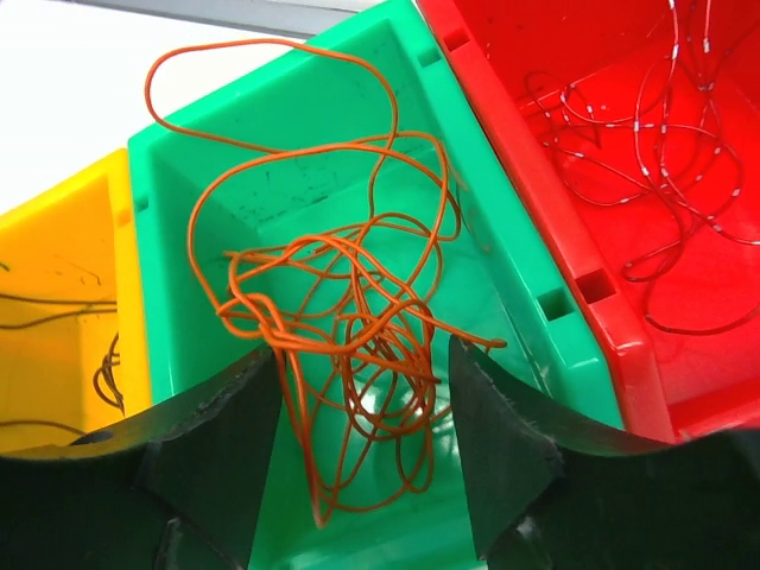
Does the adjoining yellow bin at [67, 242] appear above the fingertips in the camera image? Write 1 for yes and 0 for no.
1
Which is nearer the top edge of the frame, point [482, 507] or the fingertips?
the fingertips
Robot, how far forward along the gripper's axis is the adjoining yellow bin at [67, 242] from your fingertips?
6.7 cm
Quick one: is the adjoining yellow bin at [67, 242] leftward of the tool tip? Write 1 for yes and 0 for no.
1
